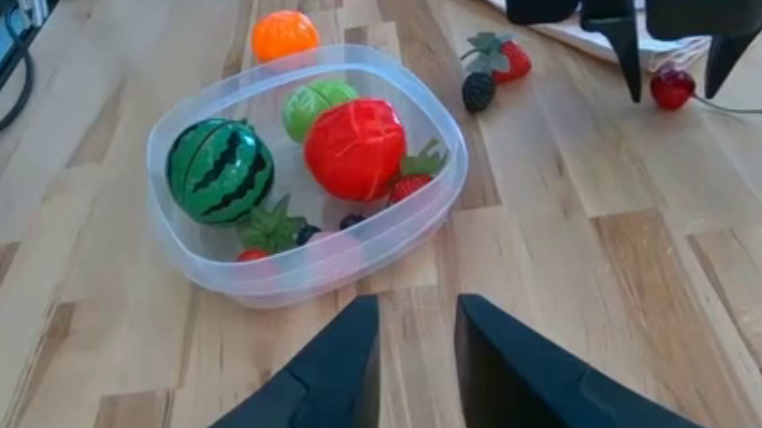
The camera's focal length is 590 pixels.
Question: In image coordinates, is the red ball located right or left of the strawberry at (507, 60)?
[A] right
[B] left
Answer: [B] left

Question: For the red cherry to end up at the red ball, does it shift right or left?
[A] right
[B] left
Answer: [B] left

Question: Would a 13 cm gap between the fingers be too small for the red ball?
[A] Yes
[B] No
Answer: [B] No

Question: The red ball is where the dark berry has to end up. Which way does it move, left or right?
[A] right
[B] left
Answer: [B] left

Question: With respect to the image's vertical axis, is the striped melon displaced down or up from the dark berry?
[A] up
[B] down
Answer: [B] down

